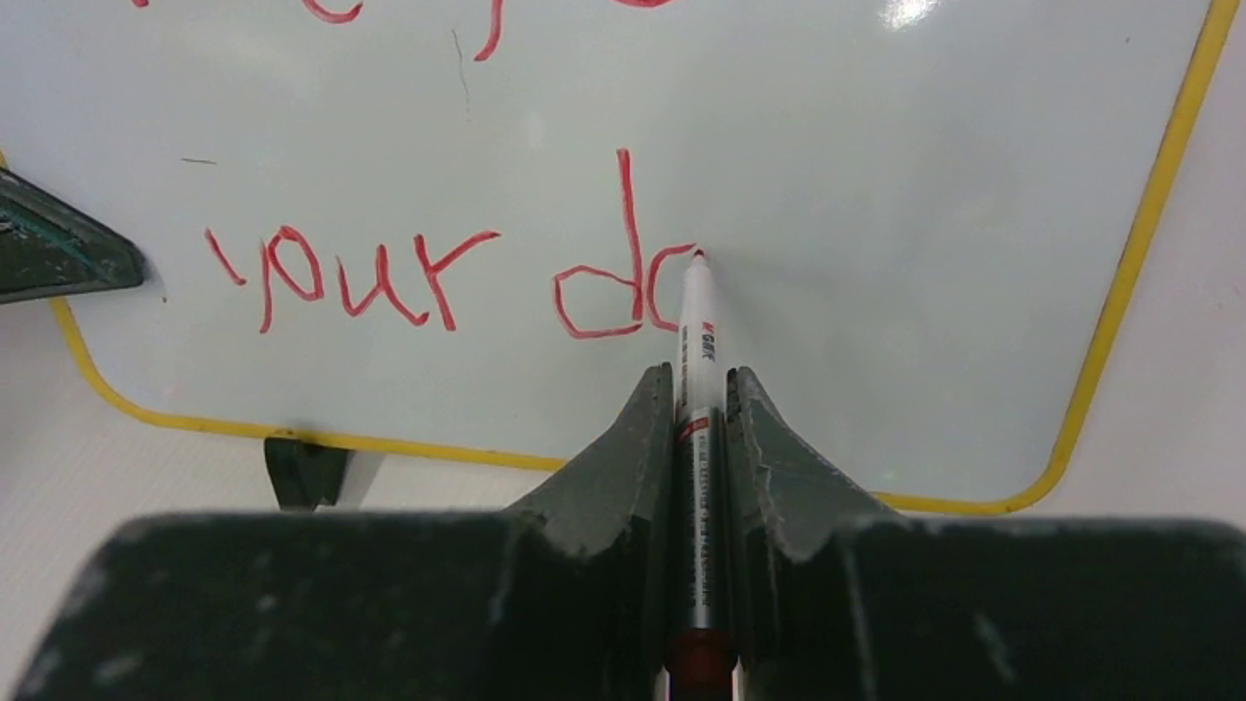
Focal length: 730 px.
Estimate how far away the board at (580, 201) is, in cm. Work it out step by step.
Physical size ≈ 32.5 cm
Edge pixels: (70, 201), (1160, 201)
Apparent size = 1160 − 70 = 1090 px
Depth = focal length × physical size / apparent size = 730 × 32.5 / 1090 = 21.8 cm
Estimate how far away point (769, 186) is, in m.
0.20
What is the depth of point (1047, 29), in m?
0.17
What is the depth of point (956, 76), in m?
0.18
